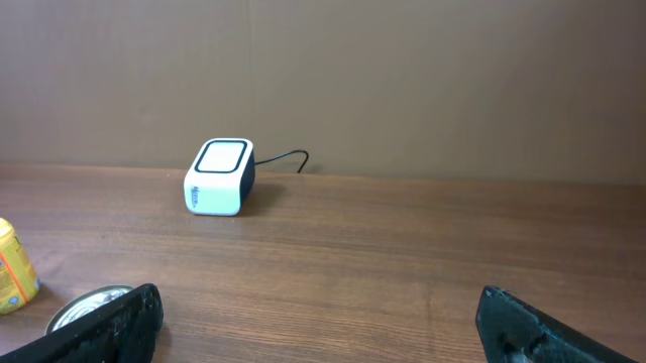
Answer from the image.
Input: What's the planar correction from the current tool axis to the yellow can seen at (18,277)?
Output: left 31.5 cm / down 16.2 cm
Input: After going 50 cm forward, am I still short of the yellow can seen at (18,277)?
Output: nope
